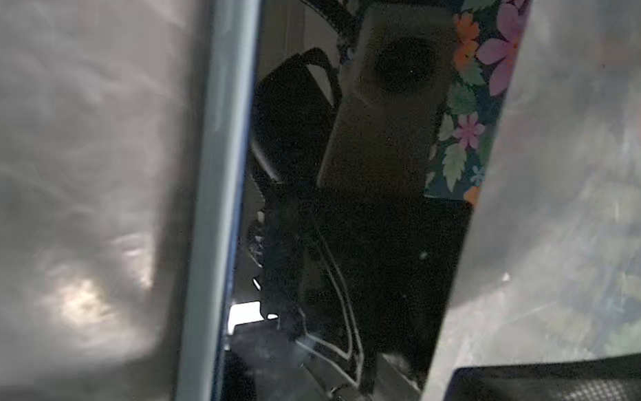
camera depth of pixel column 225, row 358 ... 87 millimetres
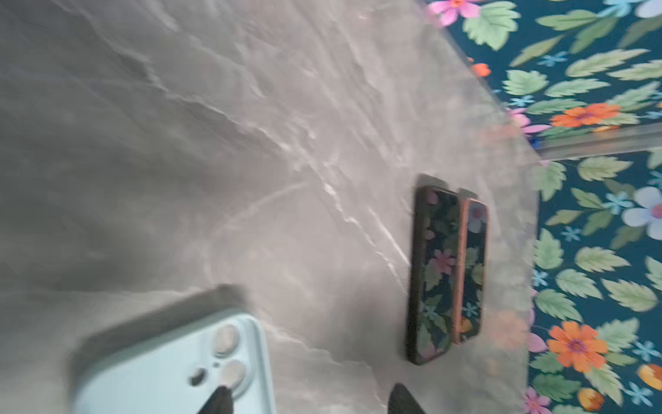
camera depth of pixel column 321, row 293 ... 183 millimetres
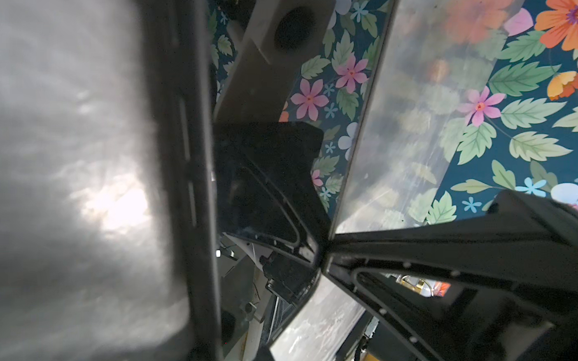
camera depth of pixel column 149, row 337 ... 63 millimetres
